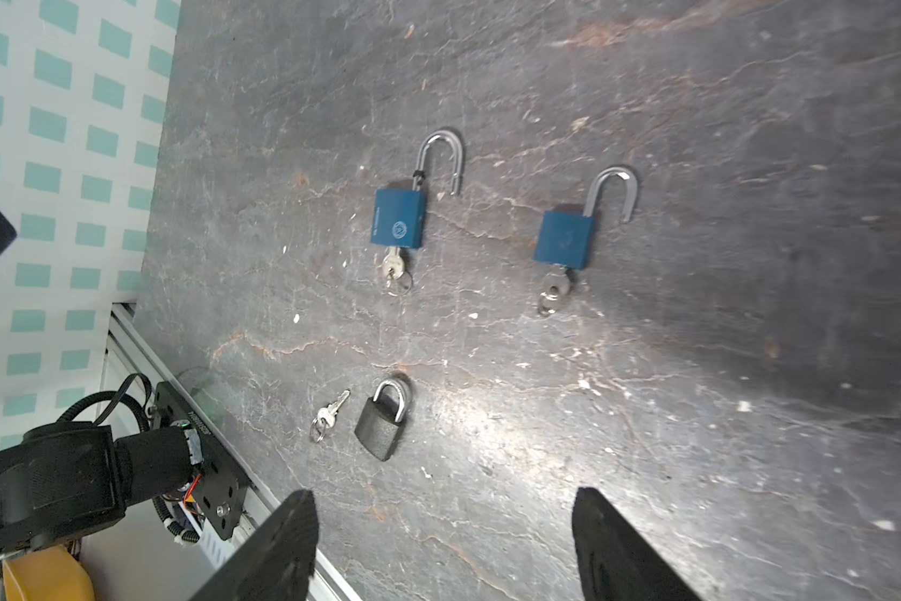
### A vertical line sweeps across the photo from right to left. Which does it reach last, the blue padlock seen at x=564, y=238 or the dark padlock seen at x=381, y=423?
the dark padlock

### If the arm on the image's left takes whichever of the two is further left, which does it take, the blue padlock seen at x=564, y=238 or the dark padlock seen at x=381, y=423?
the dark padlock

